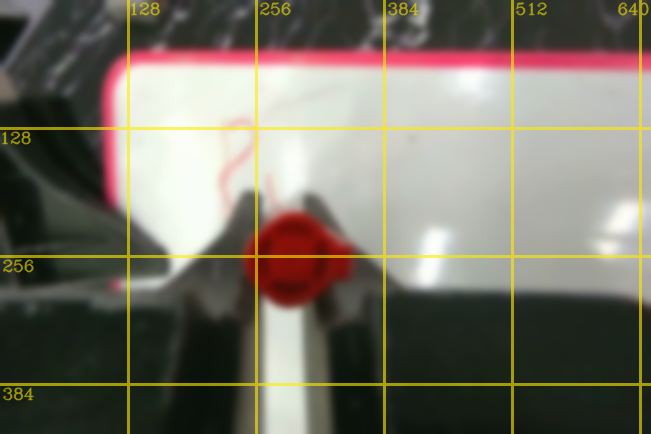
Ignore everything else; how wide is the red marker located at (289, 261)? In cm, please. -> 1.4 cm
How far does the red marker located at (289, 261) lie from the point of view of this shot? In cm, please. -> 8.1 cm
